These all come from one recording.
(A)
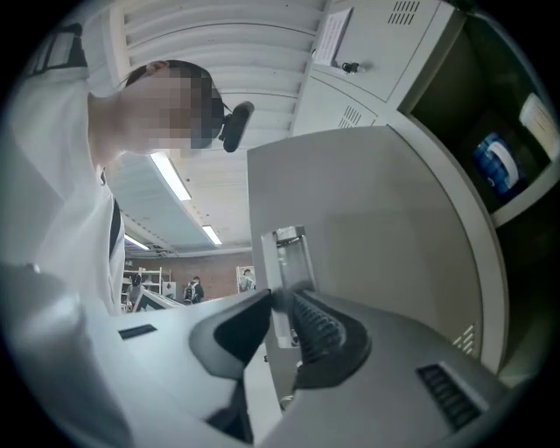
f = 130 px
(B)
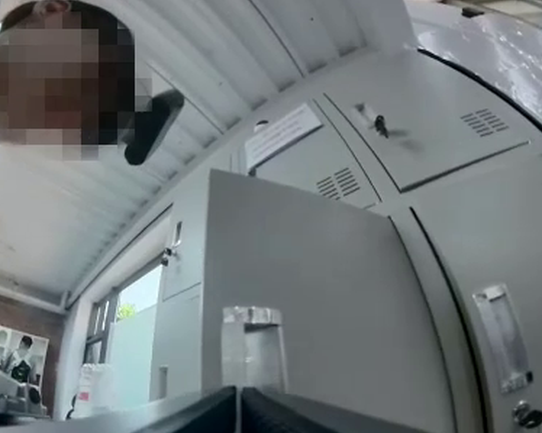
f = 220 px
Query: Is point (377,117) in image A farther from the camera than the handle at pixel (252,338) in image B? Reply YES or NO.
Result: YES.
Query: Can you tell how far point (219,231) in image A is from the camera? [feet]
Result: 12.3 feet.
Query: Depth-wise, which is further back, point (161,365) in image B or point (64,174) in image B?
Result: Point (64,174) in image B.
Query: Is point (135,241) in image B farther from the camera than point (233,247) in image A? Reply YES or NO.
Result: NO.
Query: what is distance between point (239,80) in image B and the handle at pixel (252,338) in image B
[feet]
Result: 5.8 feet.
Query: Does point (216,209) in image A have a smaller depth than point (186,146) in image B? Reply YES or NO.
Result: NO.
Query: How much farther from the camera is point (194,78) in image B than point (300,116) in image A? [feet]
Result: 3.1 feet.
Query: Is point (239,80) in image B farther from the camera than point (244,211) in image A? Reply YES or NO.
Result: NO.
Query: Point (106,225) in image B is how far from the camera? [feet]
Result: 7.1 feet.
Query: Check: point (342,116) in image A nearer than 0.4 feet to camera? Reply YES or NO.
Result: NO.
